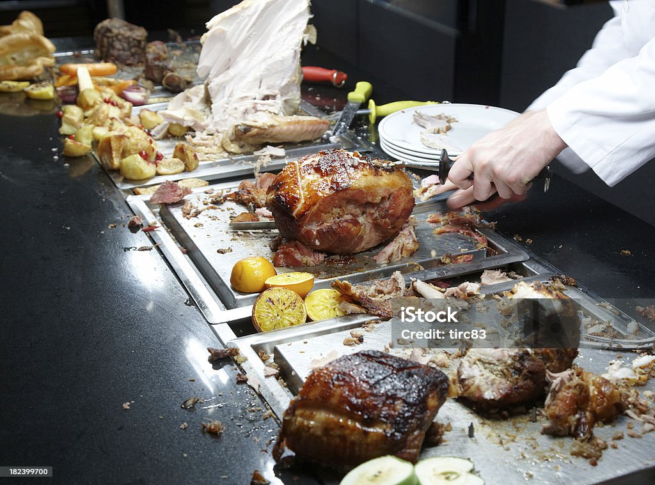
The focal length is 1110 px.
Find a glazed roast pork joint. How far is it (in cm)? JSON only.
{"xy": [339, 201], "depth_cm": 158.7}
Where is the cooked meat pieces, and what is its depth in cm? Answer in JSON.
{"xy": [362, 410], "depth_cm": 122.2}
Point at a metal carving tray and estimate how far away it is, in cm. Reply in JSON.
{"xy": [218, 267], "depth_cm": 161.0}
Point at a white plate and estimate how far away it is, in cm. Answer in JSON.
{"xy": [458, 131], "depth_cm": 202.1}
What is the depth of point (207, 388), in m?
1.362
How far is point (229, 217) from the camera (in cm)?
176.2
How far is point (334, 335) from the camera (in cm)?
144.5
